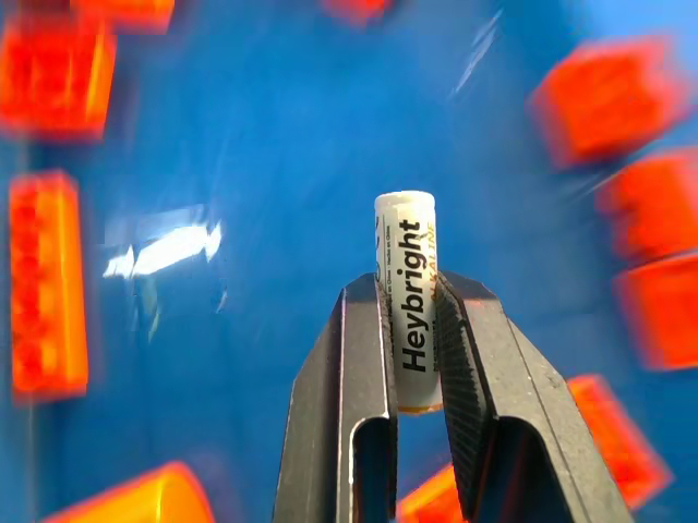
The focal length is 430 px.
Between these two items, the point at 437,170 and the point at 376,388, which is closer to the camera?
the point at 376,388

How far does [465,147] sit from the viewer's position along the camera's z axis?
0.509 feet

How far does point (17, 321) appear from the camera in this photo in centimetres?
11.7

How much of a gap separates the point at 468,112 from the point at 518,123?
0.018 metres

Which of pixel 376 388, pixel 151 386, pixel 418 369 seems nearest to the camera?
pixel 376 388

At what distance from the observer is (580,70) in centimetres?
14.7

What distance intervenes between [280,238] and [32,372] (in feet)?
0.259

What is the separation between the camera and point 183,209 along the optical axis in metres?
0.143

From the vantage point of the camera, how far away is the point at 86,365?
12.5 cm

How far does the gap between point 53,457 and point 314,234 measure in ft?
0.318

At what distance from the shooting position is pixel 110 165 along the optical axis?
14.5 cm

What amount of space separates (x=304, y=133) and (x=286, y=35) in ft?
0.143

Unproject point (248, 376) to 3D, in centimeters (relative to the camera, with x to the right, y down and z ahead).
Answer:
(-2.8, 3.4, 12.7)

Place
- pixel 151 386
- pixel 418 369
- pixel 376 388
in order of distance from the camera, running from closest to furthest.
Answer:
pixel 376 388 → pixel 418 369 → pixel 151 386

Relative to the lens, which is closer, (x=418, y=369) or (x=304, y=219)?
(x=418, y=369)

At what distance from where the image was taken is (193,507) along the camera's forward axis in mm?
109

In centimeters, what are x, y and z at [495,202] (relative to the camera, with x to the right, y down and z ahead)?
(5.2, -2.0, 14.7)

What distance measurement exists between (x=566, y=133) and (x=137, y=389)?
165 millimetres

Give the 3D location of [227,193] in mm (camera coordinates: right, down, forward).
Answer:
(-39, -23, 146)

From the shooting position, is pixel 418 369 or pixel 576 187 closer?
pixel 418 369

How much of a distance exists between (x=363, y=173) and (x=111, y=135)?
0.289ft

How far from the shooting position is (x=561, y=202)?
147mm

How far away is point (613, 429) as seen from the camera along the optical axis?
0.409 feet
